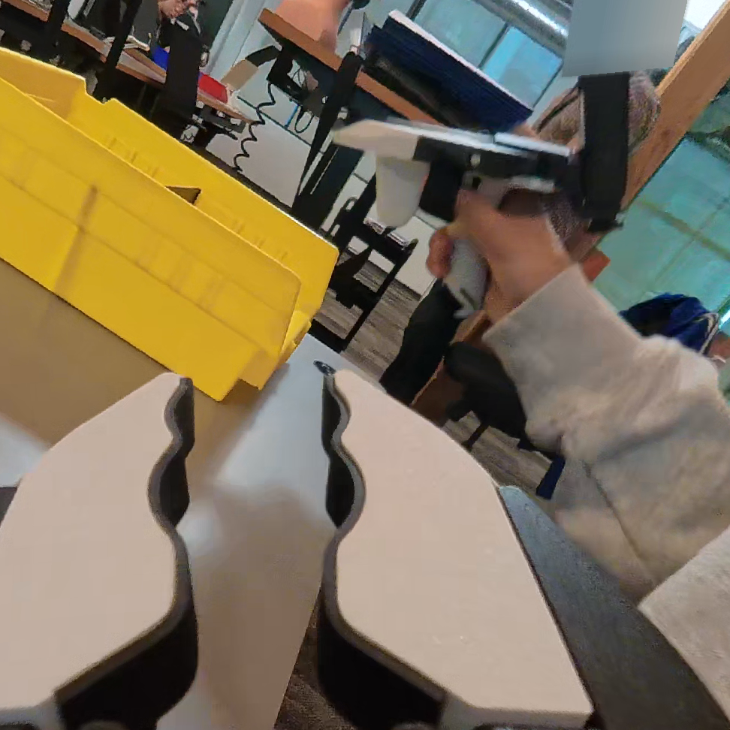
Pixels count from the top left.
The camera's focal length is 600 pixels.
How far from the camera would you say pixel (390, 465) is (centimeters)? 9.8 cm
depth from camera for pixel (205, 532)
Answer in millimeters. 272 mm
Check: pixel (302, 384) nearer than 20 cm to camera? no
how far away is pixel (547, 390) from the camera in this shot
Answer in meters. 0.418 m
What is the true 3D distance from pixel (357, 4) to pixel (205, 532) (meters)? 1.788 m
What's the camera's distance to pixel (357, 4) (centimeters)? 173.3 cm
